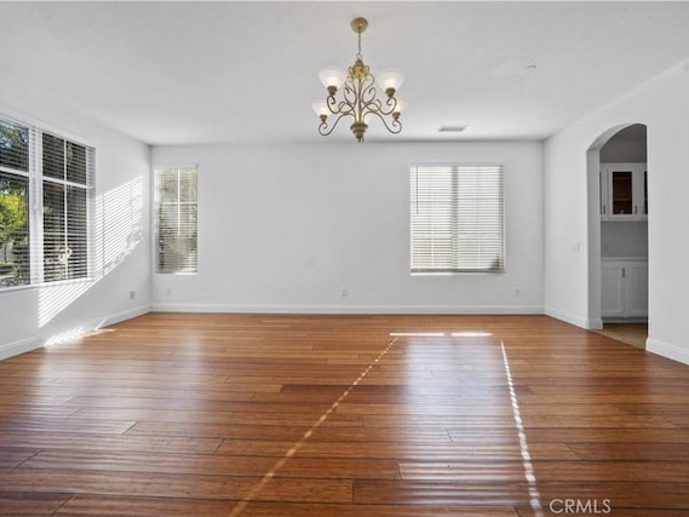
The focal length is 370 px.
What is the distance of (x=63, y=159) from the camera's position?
4385mm

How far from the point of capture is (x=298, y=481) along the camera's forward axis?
1620 mm

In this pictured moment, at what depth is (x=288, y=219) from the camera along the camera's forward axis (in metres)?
6.02

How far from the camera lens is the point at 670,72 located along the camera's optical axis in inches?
136

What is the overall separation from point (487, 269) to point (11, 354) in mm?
6059

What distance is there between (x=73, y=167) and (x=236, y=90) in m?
2.37

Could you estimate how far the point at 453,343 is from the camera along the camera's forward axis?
4.05 m

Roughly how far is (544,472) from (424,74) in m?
3.33

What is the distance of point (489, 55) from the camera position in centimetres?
320

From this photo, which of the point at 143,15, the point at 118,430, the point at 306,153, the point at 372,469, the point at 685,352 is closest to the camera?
the point at 372,469

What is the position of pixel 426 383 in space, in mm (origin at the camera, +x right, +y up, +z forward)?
(625, -947, 2826)

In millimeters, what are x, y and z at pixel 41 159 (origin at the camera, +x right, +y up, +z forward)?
(-3327, 1093, 4060)

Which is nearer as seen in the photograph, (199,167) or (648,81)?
(648,81)

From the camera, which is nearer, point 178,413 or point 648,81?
point 178,413

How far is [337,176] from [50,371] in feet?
14.3

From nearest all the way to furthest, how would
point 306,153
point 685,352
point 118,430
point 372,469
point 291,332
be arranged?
point 372,469 → point 118,430 → point 685,352 → point 291,332 → point 306,153

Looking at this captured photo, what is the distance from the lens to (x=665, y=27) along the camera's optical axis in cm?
280

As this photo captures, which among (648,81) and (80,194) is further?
(80,194)

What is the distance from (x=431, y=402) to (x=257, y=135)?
14.9 feet

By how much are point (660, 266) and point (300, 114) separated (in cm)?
420

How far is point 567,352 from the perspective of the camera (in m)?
3.68

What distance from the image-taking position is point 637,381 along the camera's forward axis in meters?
2.85

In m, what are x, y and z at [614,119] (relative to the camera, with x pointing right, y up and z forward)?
(3.08, 1.59, 4.25)
